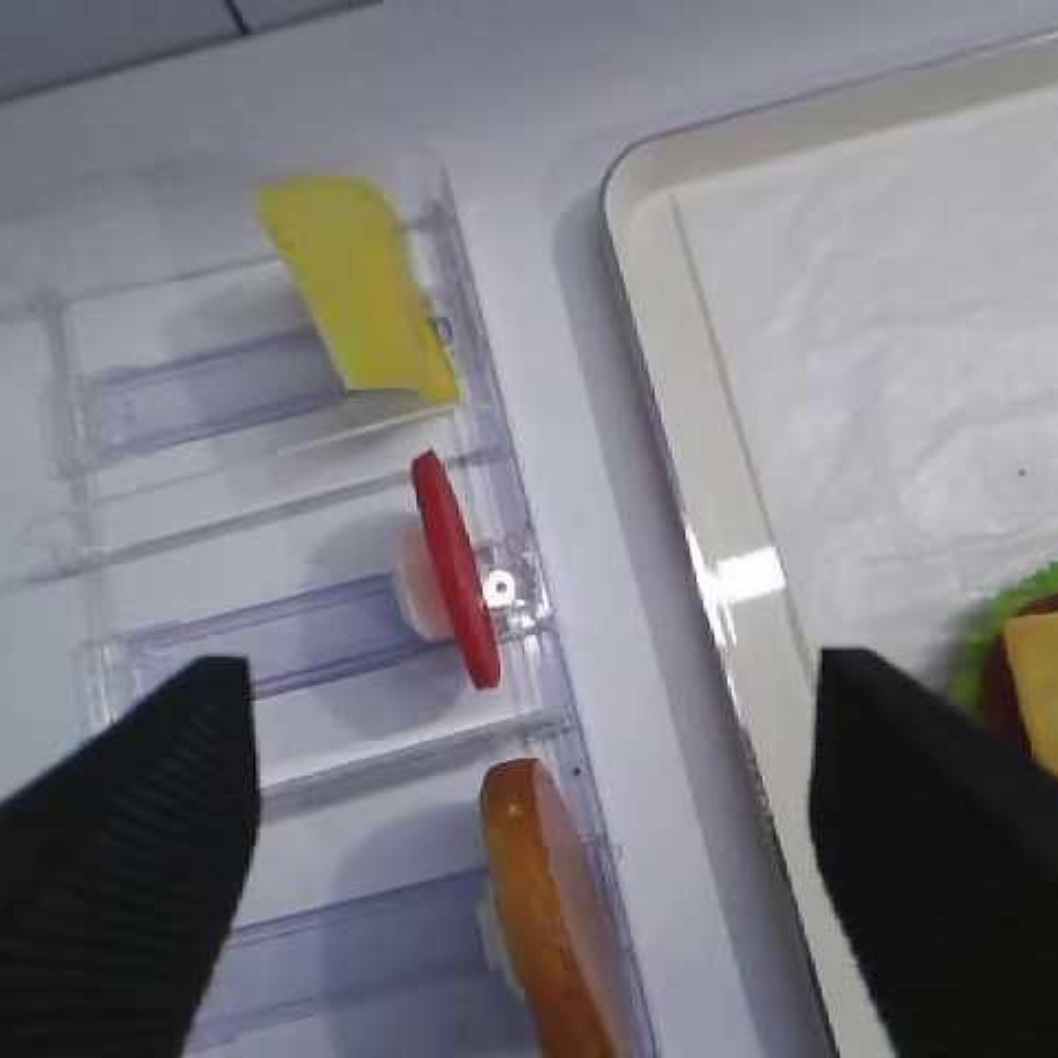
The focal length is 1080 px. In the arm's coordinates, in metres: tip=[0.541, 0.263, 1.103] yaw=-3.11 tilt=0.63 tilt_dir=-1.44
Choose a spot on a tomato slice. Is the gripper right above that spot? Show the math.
Tomato slice: pixel (455, 567)
Where the gripper would land: (583, 746)
Offset right in the image ~ -0.039 m
Offset up in the image ~ 0.057 m
Image right, in the arm's axes = (cos(yaw), sin(yaw)) = (cos(-3.11), sin(-3.11)) = (-1.000, -0.032)
Image up, in the arm's axes = (-sin(yaw), cos(yaw)) = (0.032, -1.000)
Move = offset right * image right + offset up * image up = -0.039 * (-1.000, -0.032) + 0.057 * (0.032, -1.000) = (0.041, -0.056) m
Goal = tip + move = (0.541, 0.263) + (0.041, -0.056) = (0.582, 0.207) m
Distance to move = sqrt(0.041**2 + (-0.056)**2) = 0.069 m
Lined up (within 0.02 m)? 0.069 >= 0.02, so no
